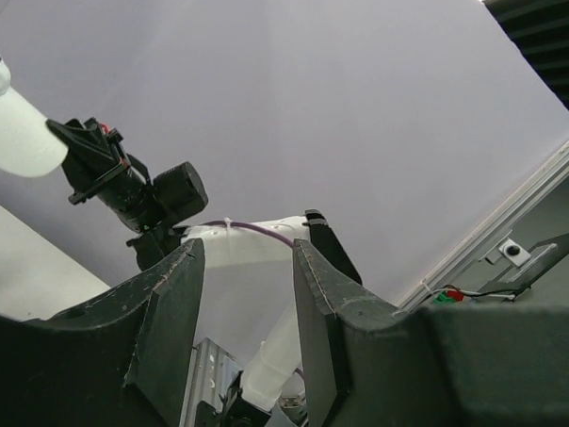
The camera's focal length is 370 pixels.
Give the along-axis distance from the fingertip plane to the white hat. Reply in plain English.
=> The approach depth from the fingertips to the white hat is about 16.7 centimeters.
In the left-right direction, how far is the white hat from the fingers? Reply in plain English.
=> For the fingers to line up with the white hat, the hand should shift 21.7 centimeters to the left.
